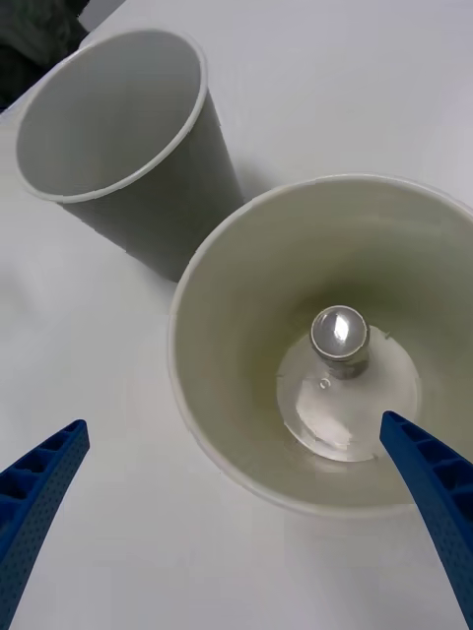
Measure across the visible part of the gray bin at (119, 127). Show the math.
Actual size ≈ 19.1 cm
Opposite edges: (89, 225), (200, 53)
Apparent size = √((200 − 89)² + (225 − 53)²) = 205 px
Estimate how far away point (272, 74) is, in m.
0.613
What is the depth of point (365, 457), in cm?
38.2
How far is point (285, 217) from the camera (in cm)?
28.1
